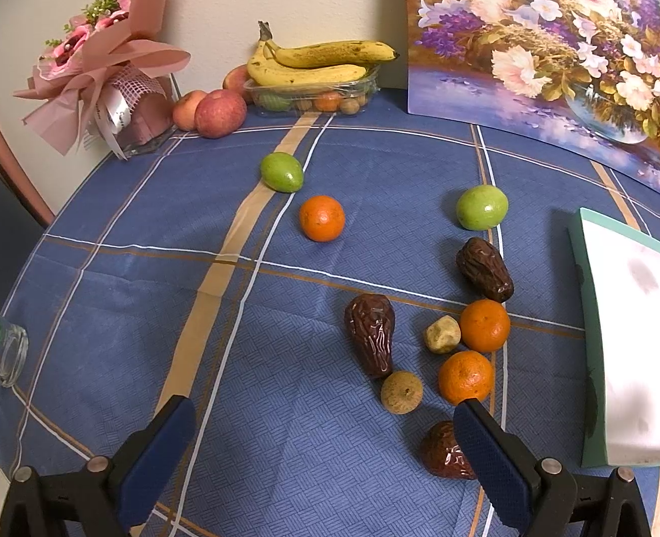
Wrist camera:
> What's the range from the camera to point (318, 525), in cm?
13.8 cm
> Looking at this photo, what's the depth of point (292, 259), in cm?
25.4 cm
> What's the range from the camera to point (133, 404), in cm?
19.1 cm
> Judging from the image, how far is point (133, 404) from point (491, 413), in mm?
265 mm
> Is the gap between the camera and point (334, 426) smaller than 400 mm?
yep
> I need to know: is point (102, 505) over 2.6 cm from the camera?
yep
